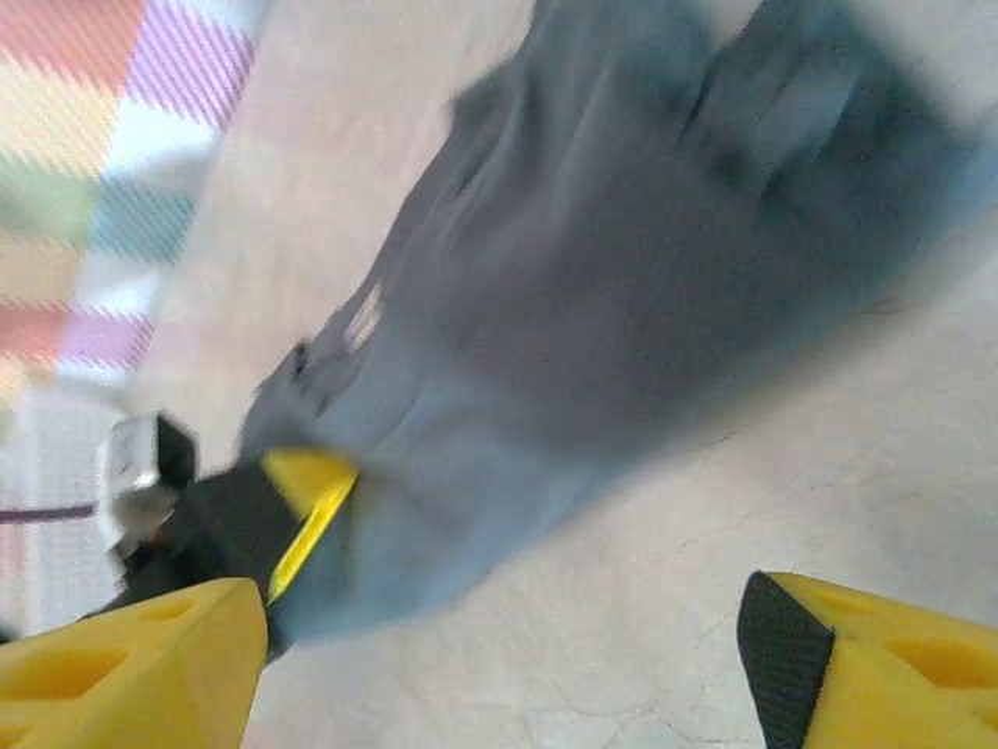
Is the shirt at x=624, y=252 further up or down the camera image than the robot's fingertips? Up
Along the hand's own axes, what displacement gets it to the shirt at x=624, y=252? Right by 1.6 inches, up by 0.8 inches and forward by 5.0 inches
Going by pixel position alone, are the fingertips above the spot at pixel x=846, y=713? Yes
